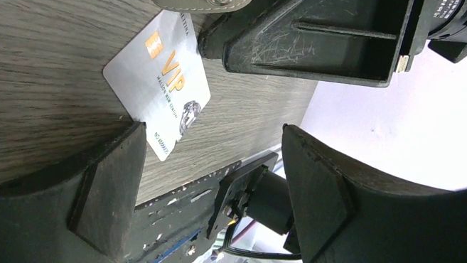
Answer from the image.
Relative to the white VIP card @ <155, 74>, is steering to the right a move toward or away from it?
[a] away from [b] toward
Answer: a
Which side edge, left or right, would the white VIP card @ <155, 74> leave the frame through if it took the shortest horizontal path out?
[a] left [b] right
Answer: a
